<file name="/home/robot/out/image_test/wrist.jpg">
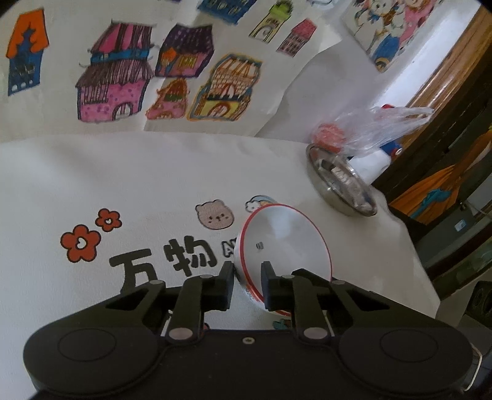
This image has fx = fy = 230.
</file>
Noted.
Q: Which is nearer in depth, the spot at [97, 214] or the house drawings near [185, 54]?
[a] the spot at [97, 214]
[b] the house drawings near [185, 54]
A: a
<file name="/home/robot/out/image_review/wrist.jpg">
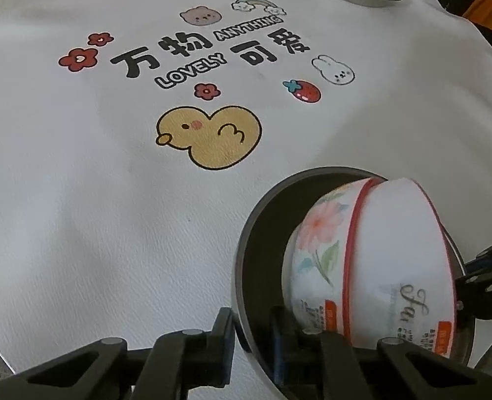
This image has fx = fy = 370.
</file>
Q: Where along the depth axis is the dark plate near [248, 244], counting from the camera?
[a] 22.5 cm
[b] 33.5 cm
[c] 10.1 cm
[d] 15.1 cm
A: d
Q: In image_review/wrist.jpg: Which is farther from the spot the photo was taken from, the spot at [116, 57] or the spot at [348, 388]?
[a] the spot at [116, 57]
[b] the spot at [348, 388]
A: a
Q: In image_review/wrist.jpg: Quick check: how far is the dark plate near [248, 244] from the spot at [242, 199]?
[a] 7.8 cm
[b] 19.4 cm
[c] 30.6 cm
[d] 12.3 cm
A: a
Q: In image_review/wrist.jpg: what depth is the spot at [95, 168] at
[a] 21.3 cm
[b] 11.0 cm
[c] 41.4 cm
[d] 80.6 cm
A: a
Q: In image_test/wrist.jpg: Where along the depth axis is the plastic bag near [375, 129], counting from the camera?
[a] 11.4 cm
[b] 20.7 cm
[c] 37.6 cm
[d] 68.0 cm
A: c
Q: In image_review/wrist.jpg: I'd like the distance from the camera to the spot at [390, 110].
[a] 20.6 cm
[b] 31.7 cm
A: b
